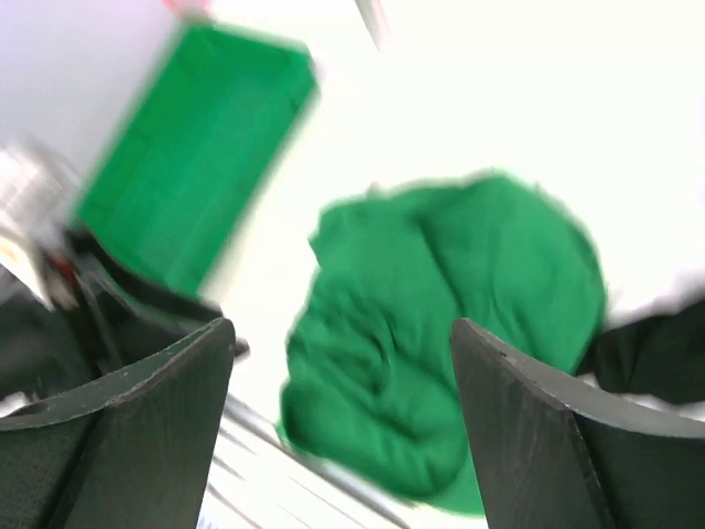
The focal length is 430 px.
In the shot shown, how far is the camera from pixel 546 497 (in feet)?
0.258

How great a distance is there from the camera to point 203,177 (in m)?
0.612

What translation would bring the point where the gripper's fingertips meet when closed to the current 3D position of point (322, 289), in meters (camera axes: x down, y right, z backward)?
(0.003, -0.029, -0.319)

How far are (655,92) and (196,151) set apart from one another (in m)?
0.560

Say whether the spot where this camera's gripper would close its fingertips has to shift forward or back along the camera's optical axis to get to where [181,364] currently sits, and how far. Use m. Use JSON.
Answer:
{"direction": "back", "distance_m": 0.047}

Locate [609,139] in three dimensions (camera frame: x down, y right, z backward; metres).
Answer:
(-0.118, 0.237, -0.393)

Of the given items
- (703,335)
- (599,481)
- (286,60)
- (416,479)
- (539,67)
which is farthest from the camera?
(286,60)

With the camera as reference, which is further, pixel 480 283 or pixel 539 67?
pixel 539 67

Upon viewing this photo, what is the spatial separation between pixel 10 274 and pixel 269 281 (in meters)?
0.319

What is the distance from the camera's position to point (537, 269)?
1.100 ft

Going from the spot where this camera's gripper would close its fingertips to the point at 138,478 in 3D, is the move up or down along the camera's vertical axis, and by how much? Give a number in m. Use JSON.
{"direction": "down", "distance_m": 0.020}

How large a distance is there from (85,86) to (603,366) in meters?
0.764

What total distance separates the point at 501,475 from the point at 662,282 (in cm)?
29.5

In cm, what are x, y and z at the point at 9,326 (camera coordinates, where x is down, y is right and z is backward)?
(3.0, -17.4, -21.7)

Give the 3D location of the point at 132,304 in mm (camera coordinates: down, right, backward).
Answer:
(20, -119, -232)

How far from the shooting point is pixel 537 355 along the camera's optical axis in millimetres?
368

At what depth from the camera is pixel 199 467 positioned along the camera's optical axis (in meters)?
0.115

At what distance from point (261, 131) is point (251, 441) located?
1.167 feet

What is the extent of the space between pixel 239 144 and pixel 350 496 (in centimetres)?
46.2

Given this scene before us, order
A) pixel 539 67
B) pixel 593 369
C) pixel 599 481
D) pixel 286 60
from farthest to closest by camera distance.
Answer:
pixel 286 60
pixel 539 67
pixel 593 369
pixel 599 481

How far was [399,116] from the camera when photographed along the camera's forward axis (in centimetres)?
51.0

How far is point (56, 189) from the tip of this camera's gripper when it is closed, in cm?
16.2

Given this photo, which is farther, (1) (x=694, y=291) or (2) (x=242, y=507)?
(2) (x=242, y=507)

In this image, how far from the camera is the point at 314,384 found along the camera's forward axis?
1.424 feet

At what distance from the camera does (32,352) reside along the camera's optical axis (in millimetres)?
218

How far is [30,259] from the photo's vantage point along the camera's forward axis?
0.206 metres

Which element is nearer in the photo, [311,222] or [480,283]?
[480,283]
